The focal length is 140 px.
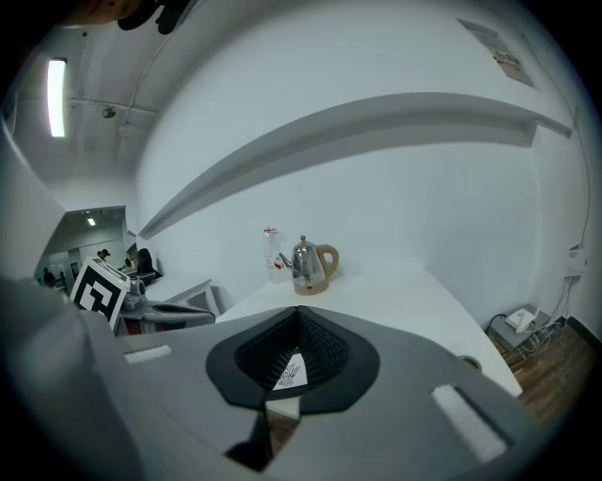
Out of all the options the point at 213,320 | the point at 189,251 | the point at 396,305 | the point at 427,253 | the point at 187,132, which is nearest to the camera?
the point at 213,320

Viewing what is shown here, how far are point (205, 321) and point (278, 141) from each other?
74.3cm

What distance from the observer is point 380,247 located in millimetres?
573

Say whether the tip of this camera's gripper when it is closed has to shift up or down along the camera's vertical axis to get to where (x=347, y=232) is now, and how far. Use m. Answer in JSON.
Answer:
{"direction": "up", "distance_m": 0.081}

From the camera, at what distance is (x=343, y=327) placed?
0.247 ft

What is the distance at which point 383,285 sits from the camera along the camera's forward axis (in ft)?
1.598

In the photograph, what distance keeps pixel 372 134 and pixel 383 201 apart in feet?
0.993

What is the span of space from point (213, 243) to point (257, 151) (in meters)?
0.742

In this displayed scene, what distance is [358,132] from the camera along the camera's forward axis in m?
0.521

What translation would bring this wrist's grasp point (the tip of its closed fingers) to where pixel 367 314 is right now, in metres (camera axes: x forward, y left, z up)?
(0.256, -0.196, -0.166)

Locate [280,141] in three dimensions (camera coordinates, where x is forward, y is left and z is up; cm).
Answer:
(61.1, 10.3, 47.7)

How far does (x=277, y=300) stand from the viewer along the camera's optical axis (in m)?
0.552

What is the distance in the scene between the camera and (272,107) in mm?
487

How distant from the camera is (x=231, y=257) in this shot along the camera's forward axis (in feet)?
3.049

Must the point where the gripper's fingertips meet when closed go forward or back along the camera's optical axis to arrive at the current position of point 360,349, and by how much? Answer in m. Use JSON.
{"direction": "back", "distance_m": 0.051}

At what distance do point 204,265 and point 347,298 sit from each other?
3.923 ft

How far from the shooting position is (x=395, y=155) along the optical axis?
485mm

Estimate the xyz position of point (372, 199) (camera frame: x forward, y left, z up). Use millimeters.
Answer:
(557, -298, 167)

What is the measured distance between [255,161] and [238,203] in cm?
27.7

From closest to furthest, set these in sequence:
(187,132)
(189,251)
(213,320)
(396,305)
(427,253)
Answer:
(213,320)
(396,305)
(427,253)
(187,132)
(189,251)

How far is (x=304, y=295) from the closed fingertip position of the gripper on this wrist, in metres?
0.477

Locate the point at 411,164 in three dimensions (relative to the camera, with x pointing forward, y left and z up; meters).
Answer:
(0.466, -0.457, 0.309)

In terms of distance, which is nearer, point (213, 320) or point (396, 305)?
point (213, 320)

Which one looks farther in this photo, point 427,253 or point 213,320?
point 427,253

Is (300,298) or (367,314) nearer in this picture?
(367,314)

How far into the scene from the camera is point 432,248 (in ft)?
1.588

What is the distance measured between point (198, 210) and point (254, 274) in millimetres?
743
